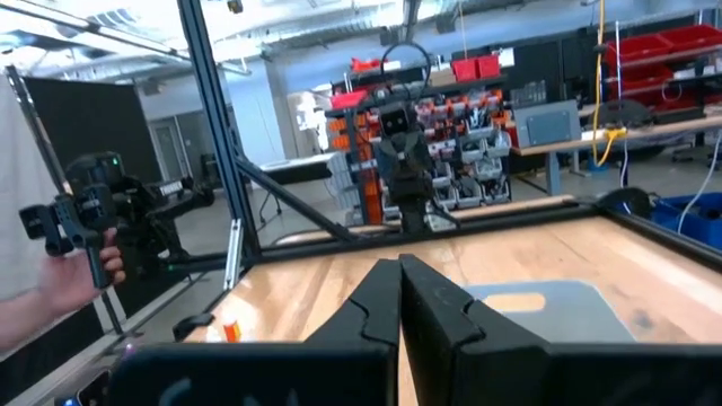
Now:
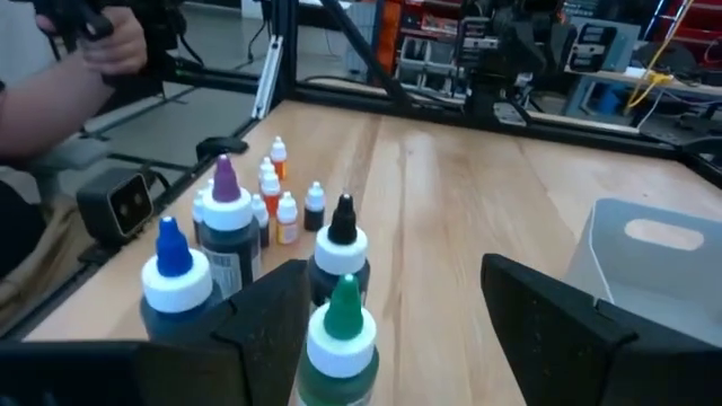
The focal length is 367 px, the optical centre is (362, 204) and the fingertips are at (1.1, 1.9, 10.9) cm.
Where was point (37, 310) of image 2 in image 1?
out of view
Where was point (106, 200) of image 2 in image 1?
[75, 398]
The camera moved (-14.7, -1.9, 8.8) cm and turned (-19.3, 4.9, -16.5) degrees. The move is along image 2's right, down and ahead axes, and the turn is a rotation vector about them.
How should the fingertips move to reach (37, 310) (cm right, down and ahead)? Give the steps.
Match in image 1: out of view, so can't triangulate
Depth by eye: about 23.9 cm
Right of the camera: about -21.5 cm
Down from the camera: about 7.0 cm
Offset = (right, down, depth) - fingertips = (-21.5, 7.0, 23.9) - (1.1, 1.9, 10.9) = (-22.6, 5.1, 13.0) cm
Between the fingers? no
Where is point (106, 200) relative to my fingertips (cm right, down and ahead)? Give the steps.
Match in image 1: (75, 398)
Lens distortion: small
Corrected for the turn = (75, 398) rotated by (19.3, -4.9, 16.5) degrees = (20, 180)
Parallax in x = 20 - 106 = -86 px
Pixels from centre = 20 - 362 = -342 px
Depth = (focal length * move right - pixels from centre * move ahead) / parallax = (367 * (-14.7) - (-342) * 8.8) / (-86) = (-5394.9 - (-3009.6)) / (-86) = -2385.3 / (-86) = 27.7 cm
Right of the camera: about -19.6 cm
Down from the camera: about -0.4 cm
Offset = (right, down, depth) - fingertips = (-19.6, -0.4, 27.7) - (1.1, 1.9, 10.9) = (-20.7, -2.3, 16.8) cm
Between the fingers? no
